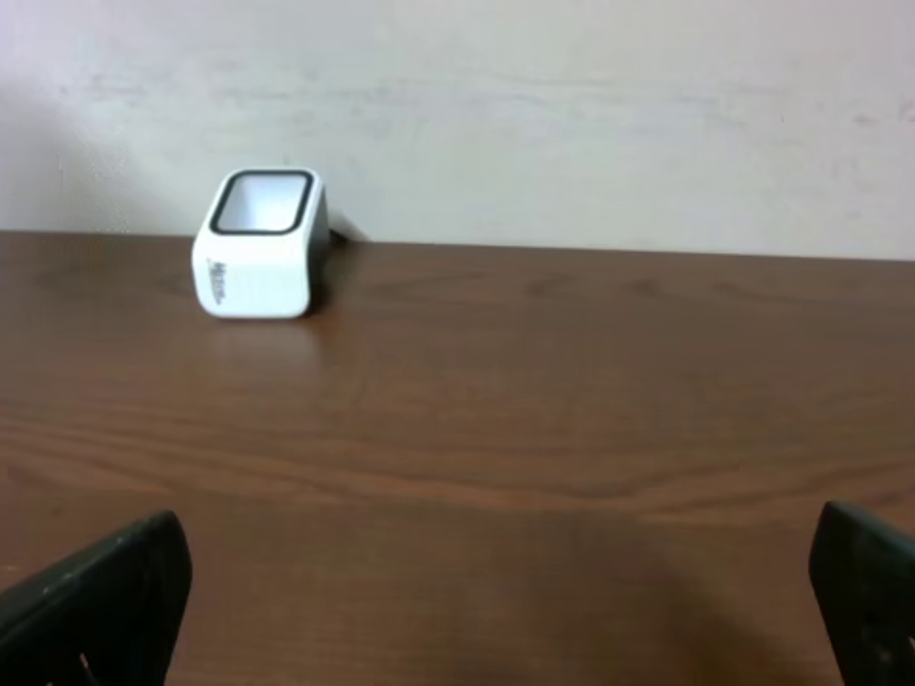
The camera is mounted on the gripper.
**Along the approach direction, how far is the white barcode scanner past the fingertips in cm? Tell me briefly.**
38.3 centimetres in the pointing direction.

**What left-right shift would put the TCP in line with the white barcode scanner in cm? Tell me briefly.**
For the white barcode scanner: 17.3 centimetres to the left.

